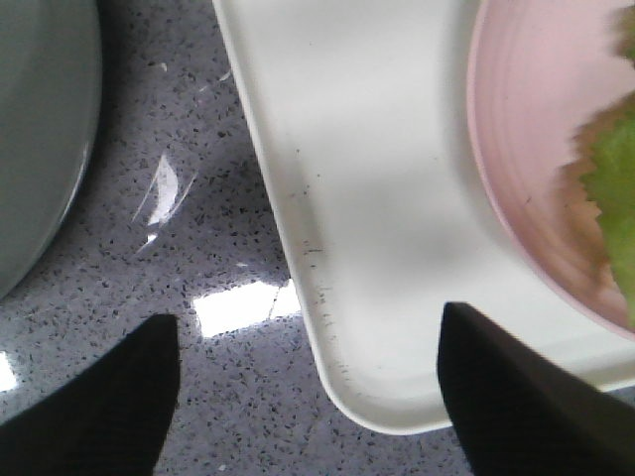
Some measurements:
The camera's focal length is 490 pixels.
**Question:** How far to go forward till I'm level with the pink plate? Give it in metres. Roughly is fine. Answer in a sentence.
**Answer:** I'd say 0.11 m.

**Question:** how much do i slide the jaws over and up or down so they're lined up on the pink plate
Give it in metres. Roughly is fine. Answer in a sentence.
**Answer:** Adjust 0.10 m right and 0.05 m up.

